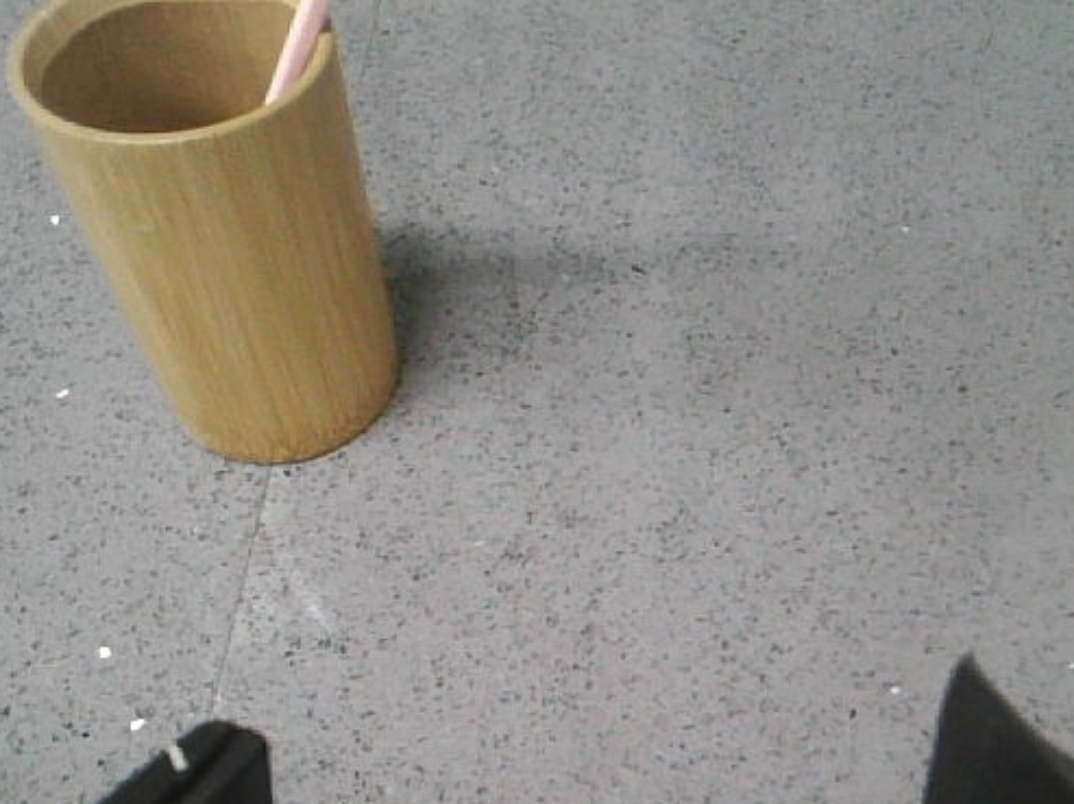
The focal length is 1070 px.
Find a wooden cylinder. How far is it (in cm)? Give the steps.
Position in the image: (212, 225)
Opposite edges: (92, 246), (366, 191)
Size in the image = √((366 - 92)² + (246 - 191)²) = 279 px
True size ≈ 7.6 cm
Distance = focal length · true size / size in the image = 1070 · 7.6 / 279 = 29.1 cm
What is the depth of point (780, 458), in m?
0.36
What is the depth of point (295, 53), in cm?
28.2
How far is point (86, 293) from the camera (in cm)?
41.0
